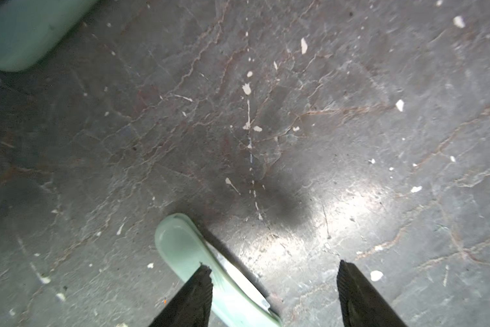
1. Gripper aimed at the folded mint knife seen at (221, 284), within 2 centimetres?
No
2. How far ahead of the fingertips is the folded mint knife seen at (221, 284), measured along the gripper's pointing direction? Use centimeters. Just the number.
1.6
